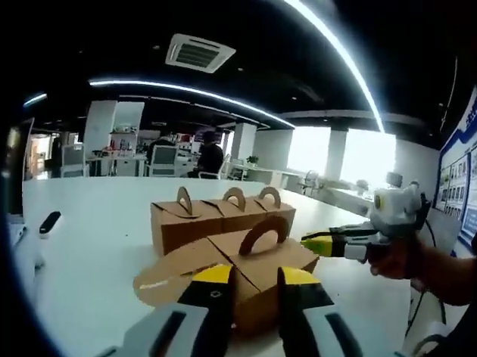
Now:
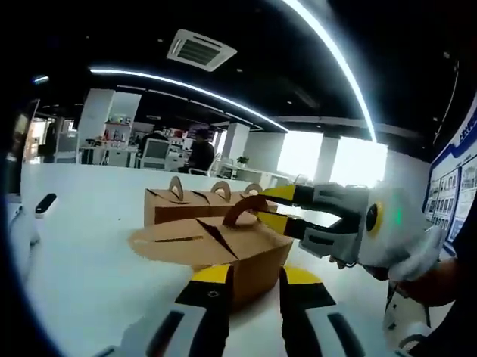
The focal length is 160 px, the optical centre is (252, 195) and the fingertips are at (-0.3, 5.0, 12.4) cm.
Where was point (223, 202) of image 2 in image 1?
[237, 211]
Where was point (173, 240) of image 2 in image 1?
[185, 275]
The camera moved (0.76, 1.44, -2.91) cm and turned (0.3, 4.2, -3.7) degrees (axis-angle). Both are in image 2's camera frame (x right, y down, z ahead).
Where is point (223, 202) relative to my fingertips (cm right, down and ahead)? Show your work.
Same point in image 1: (237, 211)
Lens distortion: small
Without the rotation = (237, 211) rotated by (-0.3, -4.2, 3.7) degrees = (224, 211)
Parallax in y = 211 − 202 = 9 px, too small to triangulate
Depth ≈ 30.3 cm
Right of the camera = (x − centre x) × depth / focal length = (223 − 252) × 30.3 / 160 = -5.5 cm
Down from the camera = (y − centre y) × depth / focal length = (202 − 195) × 30.3 / 160 = 1.3 cm
From the fingertips = (right, down, depth) − fingertips = (-5.5, 1.3, 30.3) − (-0.3, 5.0, 12.4) = (-5.2, -3.7, 17.9) cm
Is that point where the fingertips would close? no
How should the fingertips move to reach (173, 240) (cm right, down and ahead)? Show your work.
Same point in image 1: (185, 275)
Lens distortion: too large to triangulate
Depth ≈ 13.4 cm
Right of the camera ≈ -7.6 cm
Down from the camera ≈ 4.3 cm
From the fingertips = (right, down, depth) − fingertips = (-7.6, 4.3, 13.4) − (-0.3, 5.0, 12.4) = (-7.3, -0.7, 1.0) cm
Is that point where the fingertips would close? no
